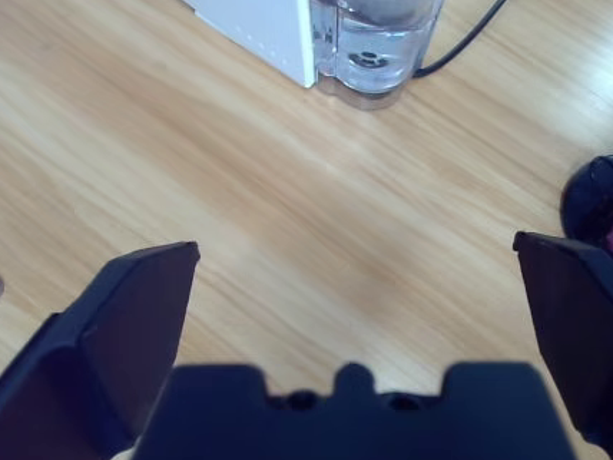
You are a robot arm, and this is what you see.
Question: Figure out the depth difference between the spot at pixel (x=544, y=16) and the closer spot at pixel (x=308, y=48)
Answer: 5.5 centimeters

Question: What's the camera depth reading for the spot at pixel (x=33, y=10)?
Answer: 42.0 centimeters

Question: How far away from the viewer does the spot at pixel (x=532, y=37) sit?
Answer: 38.2 centimeters

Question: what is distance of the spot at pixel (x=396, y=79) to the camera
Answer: 33.8 centimeters

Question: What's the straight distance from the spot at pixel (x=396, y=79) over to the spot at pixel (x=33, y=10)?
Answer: 32.8 centimeters

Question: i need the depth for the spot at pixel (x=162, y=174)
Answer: 36.6 centimeters

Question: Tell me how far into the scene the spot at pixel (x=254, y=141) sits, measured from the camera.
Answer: 37.0 centimeters

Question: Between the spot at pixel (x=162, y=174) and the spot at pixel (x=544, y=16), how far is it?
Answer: 37.0 centimeters

